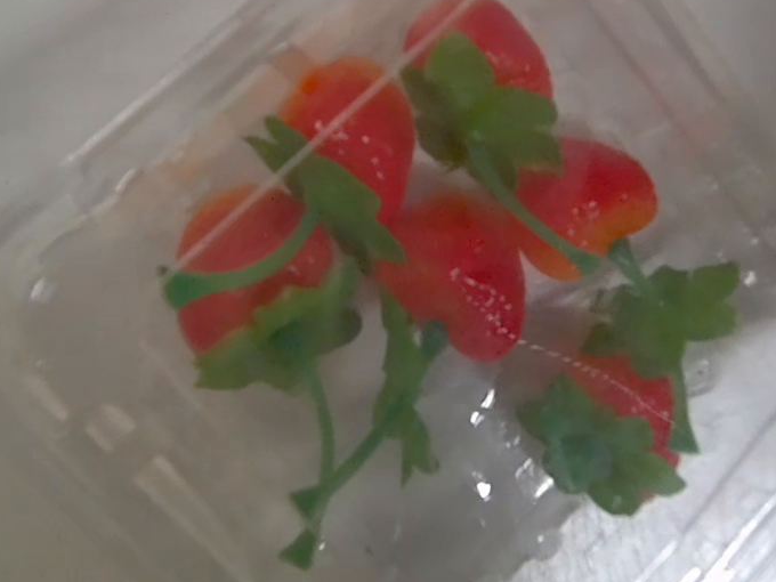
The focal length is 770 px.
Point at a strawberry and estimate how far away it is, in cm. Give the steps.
Position in the image: (461, 277)
Opposite edges: (395, 221), (524, 314)
Size in pixels = √((524 − 395)² + (314 − 221)²) = 159 px
True size ≈ 2.5 cm
Depth = focal length × true size / size in pixels = 770 × 2.5 / 159 = 12.1 cm
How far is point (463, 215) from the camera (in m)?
0.124
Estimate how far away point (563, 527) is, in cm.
13.7
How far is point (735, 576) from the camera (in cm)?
15.0
